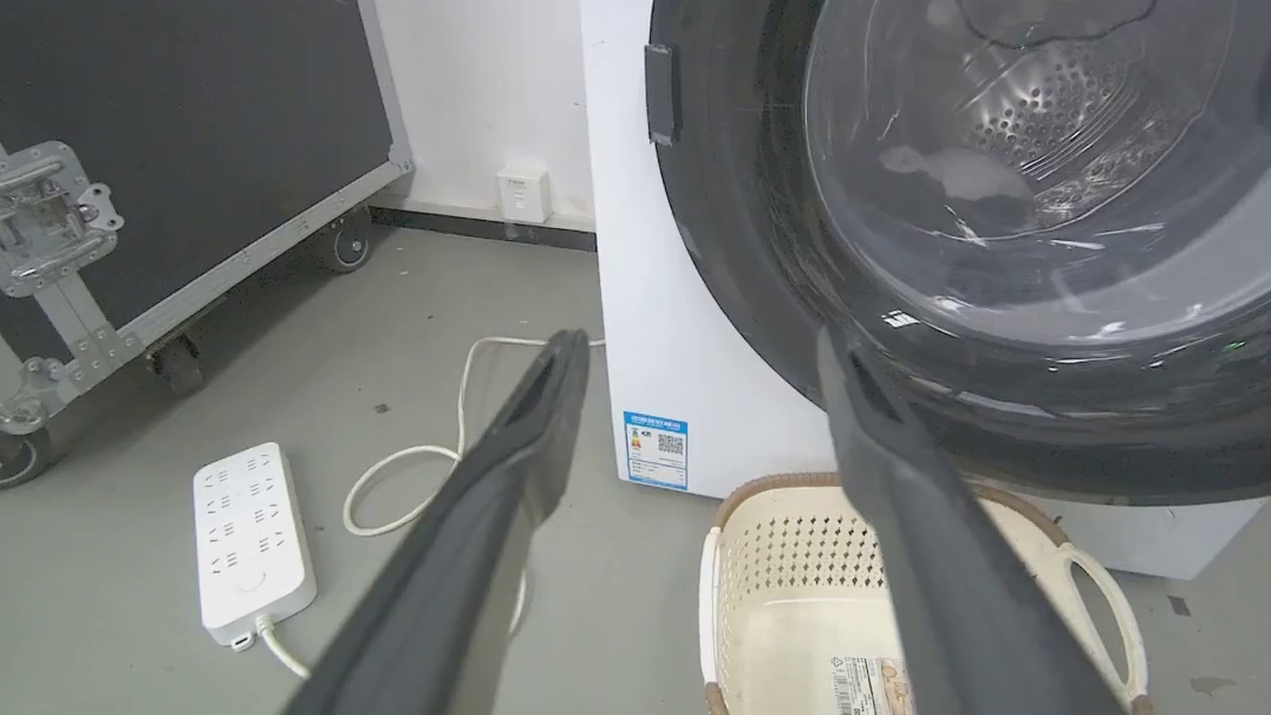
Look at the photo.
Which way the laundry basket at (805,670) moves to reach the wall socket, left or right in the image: left.
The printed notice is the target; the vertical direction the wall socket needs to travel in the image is down.
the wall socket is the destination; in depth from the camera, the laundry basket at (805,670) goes farther
